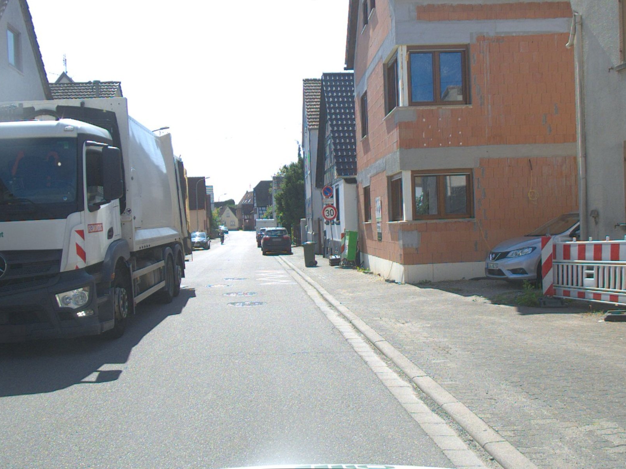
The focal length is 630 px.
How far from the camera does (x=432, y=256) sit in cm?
1588

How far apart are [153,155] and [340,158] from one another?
12.6m

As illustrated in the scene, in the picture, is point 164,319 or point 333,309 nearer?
point 164,319

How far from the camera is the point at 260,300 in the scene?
45.4 ft

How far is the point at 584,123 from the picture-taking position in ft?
38.1

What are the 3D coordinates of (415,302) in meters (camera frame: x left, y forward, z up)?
(-1.98, 12.20, -1.26)

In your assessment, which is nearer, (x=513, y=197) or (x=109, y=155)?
(x=109, y=155)

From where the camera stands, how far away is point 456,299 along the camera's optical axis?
40.2ft

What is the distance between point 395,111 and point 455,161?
6.32 feet

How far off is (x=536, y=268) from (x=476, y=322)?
376cm

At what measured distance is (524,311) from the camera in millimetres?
10424

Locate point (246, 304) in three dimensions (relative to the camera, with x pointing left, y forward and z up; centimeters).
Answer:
(138, 1318, -139)

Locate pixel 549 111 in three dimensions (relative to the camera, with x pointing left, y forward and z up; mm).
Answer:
(-5984, 16001, 2960)

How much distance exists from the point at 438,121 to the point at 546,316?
23.8ft

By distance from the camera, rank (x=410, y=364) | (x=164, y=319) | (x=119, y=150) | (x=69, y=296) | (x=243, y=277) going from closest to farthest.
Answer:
(x=410, y=364) < (x=69, y=296) < (x=119, y=150) < (x=164, y=319) < (x=243, y=277)

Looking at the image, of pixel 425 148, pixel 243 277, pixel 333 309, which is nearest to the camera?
pixel 333 309

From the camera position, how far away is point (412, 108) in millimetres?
15771

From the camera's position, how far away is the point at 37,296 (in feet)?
27.0

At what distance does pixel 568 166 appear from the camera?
1562 cm

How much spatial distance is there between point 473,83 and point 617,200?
600cm

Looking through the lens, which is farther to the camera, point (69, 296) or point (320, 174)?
point (320, 174)

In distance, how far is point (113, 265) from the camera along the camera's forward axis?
30.3 ft

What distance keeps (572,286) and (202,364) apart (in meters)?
8.81
